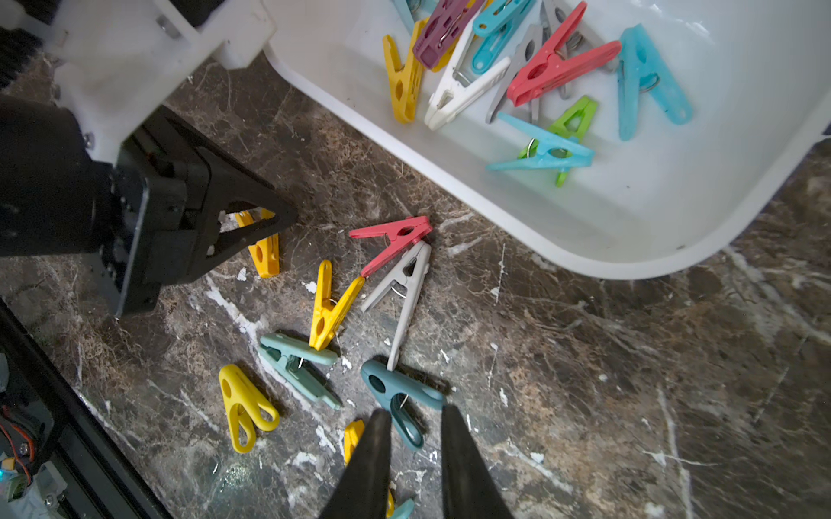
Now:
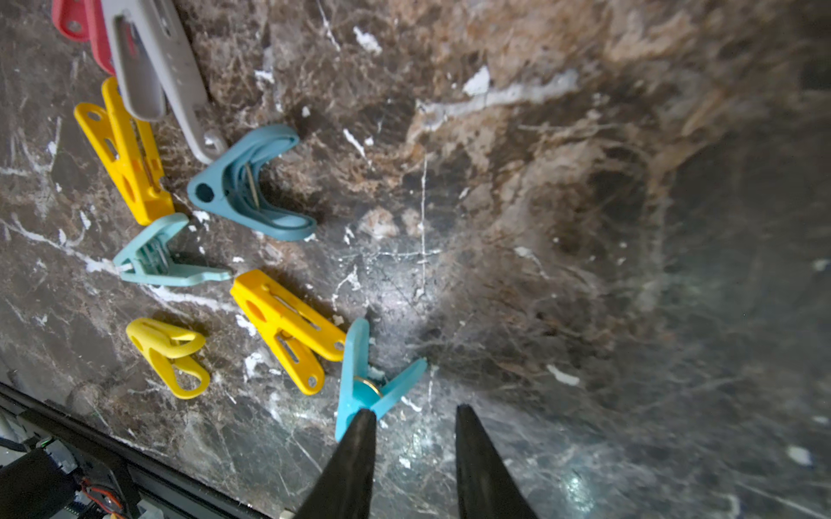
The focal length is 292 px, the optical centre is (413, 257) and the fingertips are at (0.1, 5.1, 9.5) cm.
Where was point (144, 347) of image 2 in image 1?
[233, 398]
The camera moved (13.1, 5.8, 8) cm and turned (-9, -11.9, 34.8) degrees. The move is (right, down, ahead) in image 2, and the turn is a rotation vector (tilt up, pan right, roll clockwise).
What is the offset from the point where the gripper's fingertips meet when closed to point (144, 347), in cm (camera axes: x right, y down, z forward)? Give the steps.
In image 1: (233, 398)
Lens distortion: small
Without the rotation = (233, 398) rotated by (9, 11.9, -34.8) degrees = (396, 389)
Disparity in x = 396 - 144 = 252 px
Pixels from centre = 396 - 413 = -17 px
Depth = (focal length * move right - pixels from centre * move ahead) / disparity = (292 * 13.1 - (-17) * 8) / 252 = (3825.2 - (-136)) / 252 = 3961.2 / 252 = 15.7 cm
Right of the camera ≈ -14.5 cm
Down from the camera ≈ 4.6 cm
From the fingertips = (right, down, depth) - fingertips = (-14.5, 4.6, 15.7) - (0.1, 5.1, 9.5) = (-14.6, -0.5, 6.2) cm
Would the fingertips close on that exact spot? no
